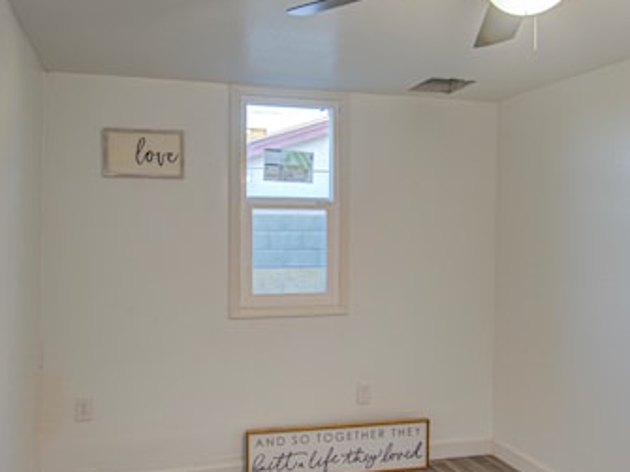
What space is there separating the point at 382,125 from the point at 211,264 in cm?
134

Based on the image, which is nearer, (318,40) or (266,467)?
(318,40)

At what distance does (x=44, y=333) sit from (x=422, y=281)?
7.21ft

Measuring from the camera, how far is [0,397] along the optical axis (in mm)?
1797

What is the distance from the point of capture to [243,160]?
3006 mm

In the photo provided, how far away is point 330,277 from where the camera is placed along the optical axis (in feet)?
10.5

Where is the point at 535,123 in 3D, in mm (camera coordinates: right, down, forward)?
(1260, -648, 3170)

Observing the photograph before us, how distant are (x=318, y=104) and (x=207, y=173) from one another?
0.79 metres

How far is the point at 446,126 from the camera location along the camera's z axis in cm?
340

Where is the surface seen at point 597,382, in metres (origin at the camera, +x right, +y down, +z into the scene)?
(1.40, 0.74, 2.72)

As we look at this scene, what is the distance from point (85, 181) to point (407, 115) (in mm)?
1927

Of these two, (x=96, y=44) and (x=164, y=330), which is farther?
(x=164, y=330)

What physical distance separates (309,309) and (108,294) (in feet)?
3.72

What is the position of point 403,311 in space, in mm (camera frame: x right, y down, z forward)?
(537, 472, 3316)

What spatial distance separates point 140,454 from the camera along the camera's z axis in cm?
281

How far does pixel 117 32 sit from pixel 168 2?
40cm

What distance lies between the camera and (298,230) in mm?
3160

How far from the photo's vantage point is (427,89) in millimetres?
3178

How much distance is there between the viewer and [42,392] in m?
2.64

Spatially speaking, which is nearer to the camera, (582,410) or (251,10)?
(251,10)

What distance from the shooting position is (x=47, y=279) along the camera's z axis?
2.67 meters
